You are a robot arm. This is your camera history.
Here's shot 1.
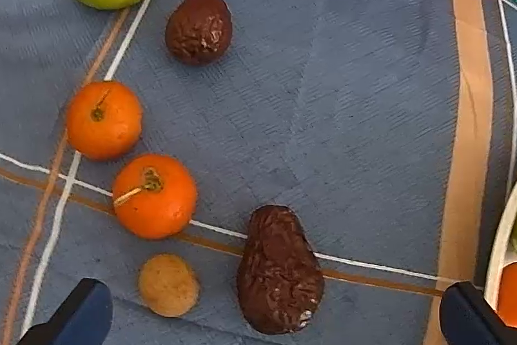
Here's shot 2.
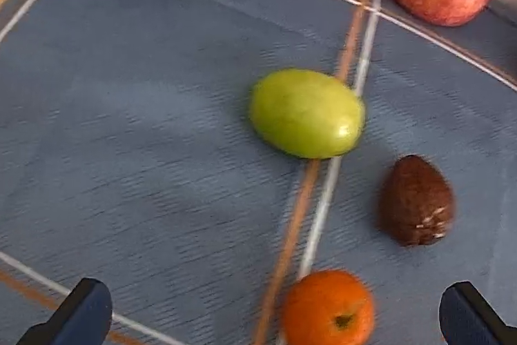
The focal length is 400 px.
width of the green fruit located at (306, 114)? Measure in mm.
Roughly 51mm.

